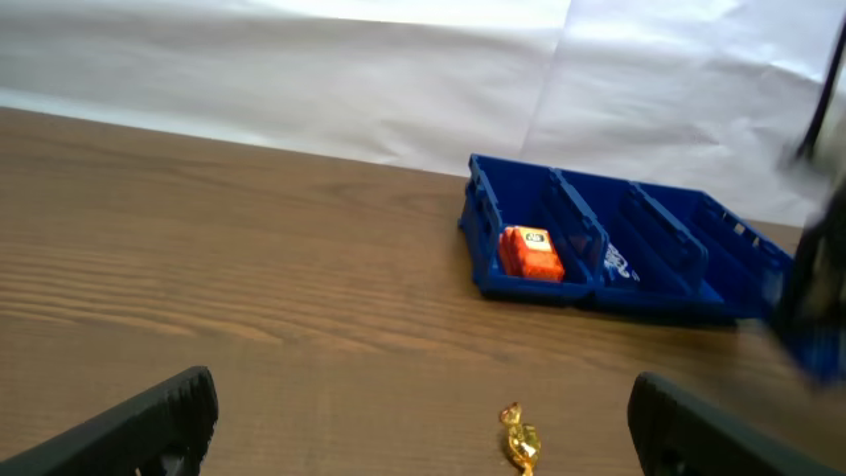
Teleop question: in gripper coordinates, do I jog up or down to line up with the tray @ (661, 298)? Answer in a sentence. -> For pointing at the tray @ (661, 298), the required vertical shift in gripper coordinates is down.
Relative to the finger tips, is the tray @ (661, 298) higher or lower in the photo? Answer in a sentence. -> The tray @ (661, 298) is higher in the photo.
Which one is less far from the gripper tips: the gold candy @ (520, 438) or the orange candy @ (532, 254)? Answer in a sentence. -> My pick is the gold candy.
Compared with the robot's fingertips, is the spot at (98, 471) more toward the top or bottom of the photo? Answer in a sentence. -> The spot at (98, 471) is nearer the bottom of the photo than the robot's fingertips.
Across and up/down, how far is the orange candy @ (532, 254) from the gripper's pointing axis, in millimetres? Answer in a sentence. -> It's 90 mm to the right and 114 mm down.
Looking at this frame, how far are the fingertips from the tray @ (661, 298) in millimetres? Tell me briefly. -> About 377 mm straight-line.
